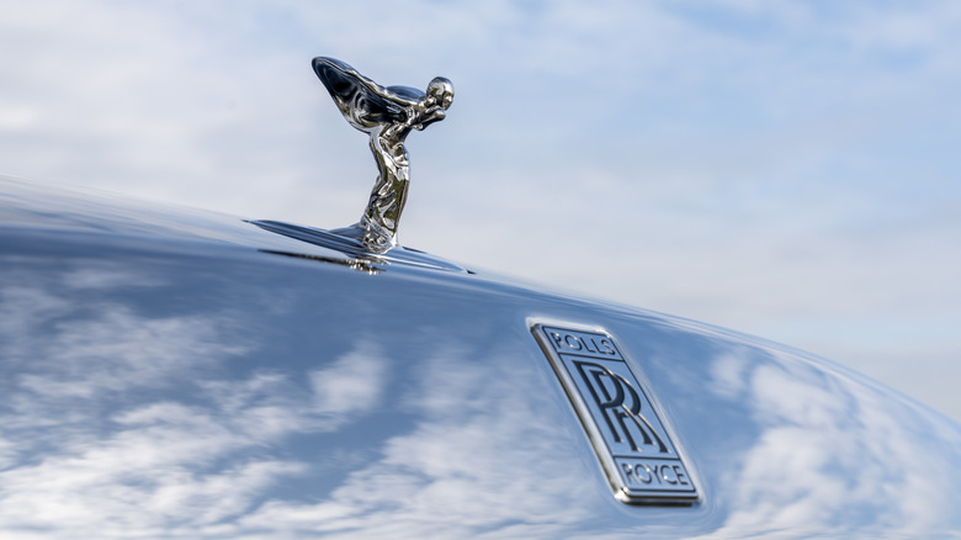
the badge border camera distance	702 mm
nearest pick (the spot at (606, 460), the chrome hood ornament)	the spot at (606, 460)
the spot at (420, 445) distance to camera	642 mm
measured depth of the spot at (105, 327)	613 mm
